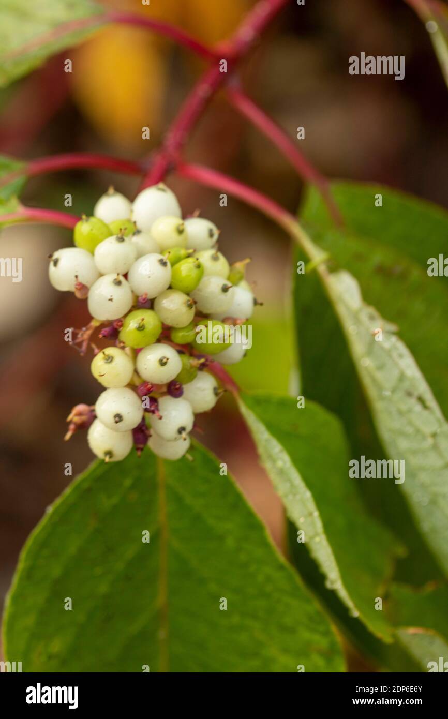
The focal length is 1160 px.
Find the distance between the white berry located at (72, 269) and the camera. Give it in centimeters. Round it. Reply in plain English.
Close to 17 centimeters.
Which lies at a shorter distance from the camera: the green leaf located at (324, 499) or the berry cluster? Reply in plain English.
The berry cluster is closest.
depth check: the point at (307, 460) beyond the point at (340, 357)?
no
Figure out whether the point at (420, 446) or the point at (401, 272) is nearer the camera. Reply in plain English.
The point at (420, 446) sits closer.
What's the distance between the white berry located at (72, 269) and the green leaf located at (324, 499) in centimeters? Round it. Reply in plain English.
My estimate is 6 centimeters.
Give an estimate of the distance between the point at (401, 272) and the berry cluster located at (152, 319). Give it in centimeters. Round it. Reply in plain English.
I get 7 centimeters.
I need the actual distance from the point at (340, 357) to the point at (420, 446), not the on-screen one. Give it in centimeters. Round it. Reply in plain English.
Close to 5 centimeters.
